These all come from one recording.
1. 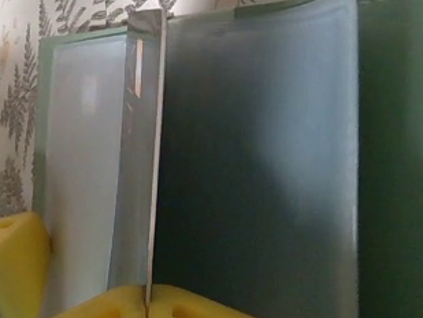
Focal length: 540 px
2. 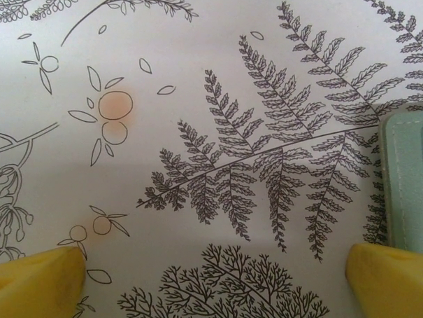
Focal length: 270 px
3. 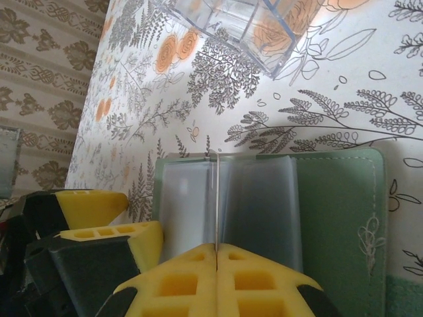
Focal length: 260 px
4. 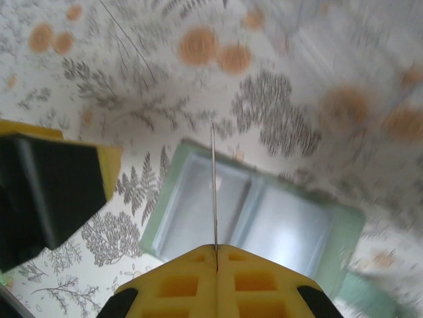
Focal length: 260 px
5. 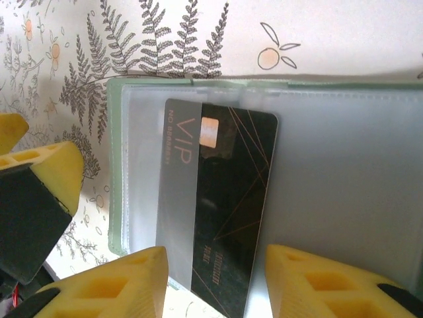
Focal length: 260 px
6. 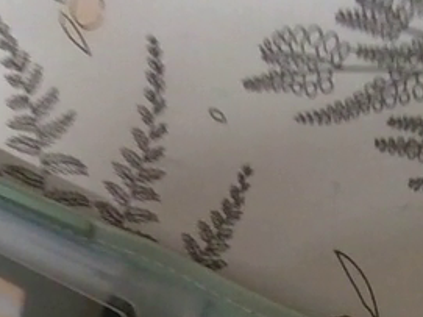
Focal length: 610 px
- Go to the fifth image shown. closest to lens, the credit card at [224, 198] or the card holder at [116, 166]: The credit card
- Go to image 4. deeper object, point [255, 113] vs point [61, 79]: Point [61, 79]
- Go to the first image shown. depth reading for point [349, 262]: 8 cm
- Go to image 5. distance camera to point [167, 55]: 13 cm
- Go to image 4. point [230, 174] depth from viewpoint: 22 cm
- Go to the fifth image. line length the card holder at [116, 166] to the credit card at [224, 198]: 8 cm
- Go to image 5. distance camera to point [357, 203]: 8 cm
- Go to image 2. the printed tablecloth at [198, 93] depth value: 10 cm
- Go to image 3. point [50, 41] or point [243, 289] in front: Point [243, 289]
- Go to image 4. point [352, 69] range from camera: 20 cm
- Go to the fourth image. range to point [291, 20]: 22 cm
